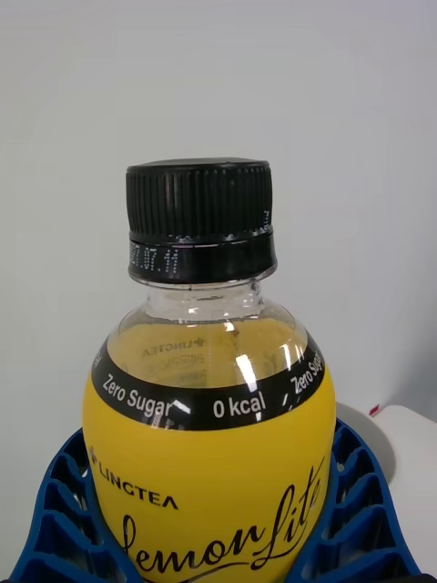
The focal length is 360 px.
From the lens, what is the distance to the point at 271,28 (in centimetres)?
39.4

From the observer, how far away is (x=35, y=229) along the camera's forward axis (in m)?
0.310

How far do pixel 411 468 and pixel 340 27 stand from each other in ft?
2.568

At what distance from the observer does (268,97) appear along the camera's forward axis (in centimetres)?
41.2

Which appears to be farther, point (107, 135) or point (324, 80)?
point (324, 80)

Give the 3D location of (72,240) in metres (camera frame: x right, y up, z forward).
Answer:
(-0.132, 0.048, 0.324)

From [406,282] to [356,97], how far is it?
40.1 centimetres

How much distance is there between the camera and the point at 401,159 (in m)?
0.597

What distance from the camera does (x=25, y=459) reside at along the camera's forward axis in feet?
1.109

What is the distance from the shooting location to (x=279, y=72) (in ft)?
1.355

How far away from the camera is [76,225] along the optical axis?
32.3 cm

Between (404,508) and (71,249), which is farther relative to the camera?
(404,508)

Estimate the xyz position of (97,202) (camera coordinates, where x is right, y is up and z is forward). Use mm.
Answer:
(-110, 83, 327)

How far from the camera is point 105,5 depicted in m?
0.300

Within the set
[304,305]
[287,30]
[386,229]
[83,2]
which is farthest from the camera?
[386,229]

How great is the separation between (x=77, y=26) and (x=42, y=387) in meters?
0.317

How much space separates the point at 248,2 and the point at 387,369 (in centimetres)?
73.6

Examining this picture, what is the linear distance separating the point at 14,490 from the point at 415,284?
0.778 metres

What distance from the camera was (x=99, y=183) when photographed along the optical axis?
325 millimetres

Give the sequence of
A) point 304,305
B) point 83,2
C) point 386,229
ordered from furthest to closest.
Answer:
1. point 386,229
2. point 304,305
3. point 83,2

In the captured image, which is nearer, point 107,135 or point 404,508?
point 107,135

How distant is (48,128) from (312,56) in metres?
0.329

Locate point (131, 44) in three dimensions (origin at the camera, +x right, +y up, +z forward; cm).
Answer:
(-7.7, 22.4, 31.9)
